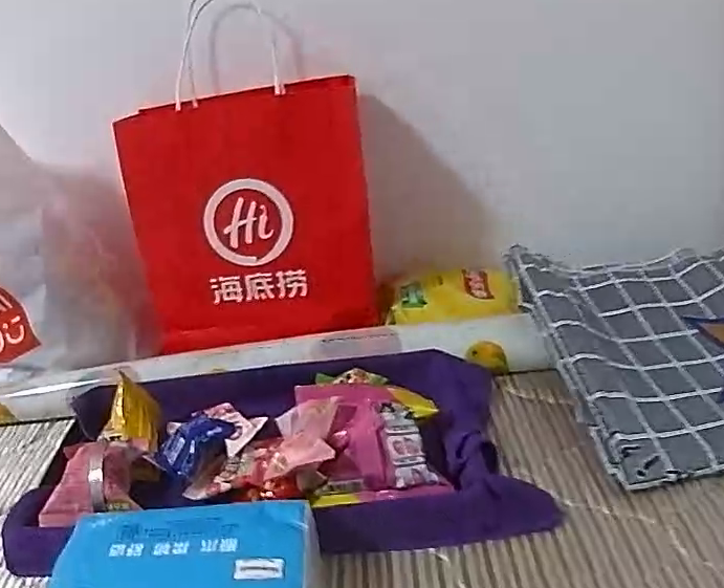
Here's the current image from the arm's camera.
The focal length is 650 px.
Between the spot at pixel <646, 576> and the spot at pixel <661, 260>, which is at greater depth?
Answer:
My answer is the spot at pixel <661, 260>.
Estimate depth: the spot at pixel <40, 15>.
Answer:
590 mm or so.
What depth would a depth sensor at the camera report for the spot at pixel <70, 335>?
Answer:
That's 597 mm.
